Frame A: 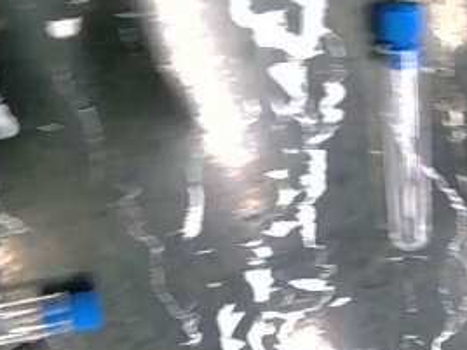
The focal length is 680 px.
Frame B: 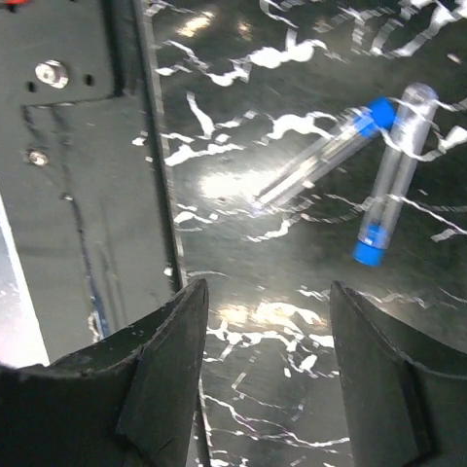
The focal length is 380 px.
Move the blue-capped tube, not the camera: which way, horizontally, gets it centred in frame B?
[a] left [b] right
a
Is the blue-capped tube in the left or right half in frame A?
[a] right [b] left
a
